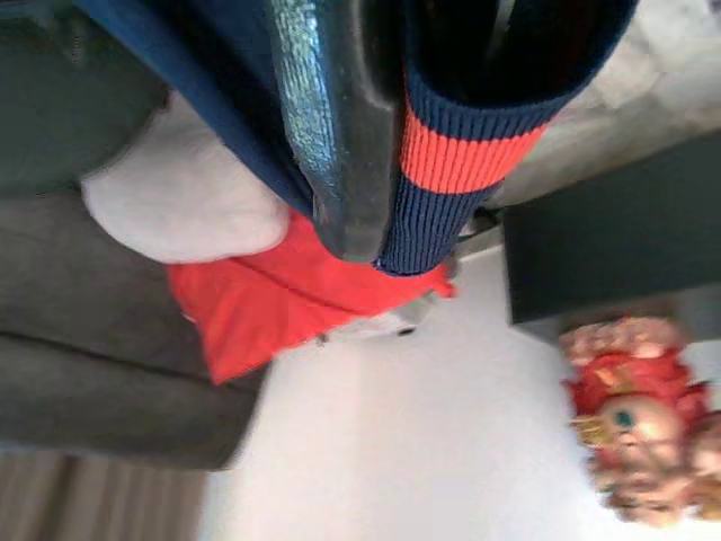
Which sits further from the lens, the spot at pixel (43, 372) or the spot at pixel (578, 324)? the spot at pixel (578, 324)
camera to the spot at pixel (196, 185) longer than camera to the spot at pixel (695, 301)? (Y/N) N
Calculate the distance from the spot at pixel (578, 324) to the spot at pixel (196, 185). approx. 86.2 centimeters
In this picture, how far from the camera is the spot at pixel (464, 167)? approx. 6.0 centimeters
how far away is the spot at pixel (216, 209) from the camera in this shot approx. 61.7 centimeters
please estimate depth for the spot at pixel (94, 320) approx. 88.6 centimeters
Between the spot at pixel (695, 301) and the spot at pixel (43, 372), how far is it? approx. 126.4 centimeters
